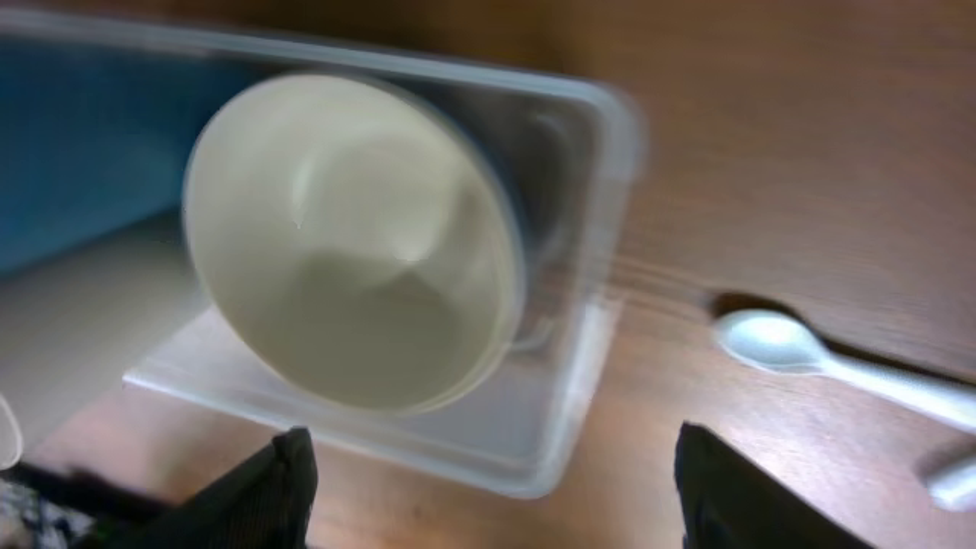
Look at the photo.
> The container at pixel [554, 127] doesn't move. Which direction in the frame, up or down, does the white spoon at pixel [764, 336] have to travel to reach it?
Up
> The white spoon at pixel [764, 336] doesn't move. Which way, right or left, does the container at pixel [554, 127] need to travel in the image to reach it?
Right
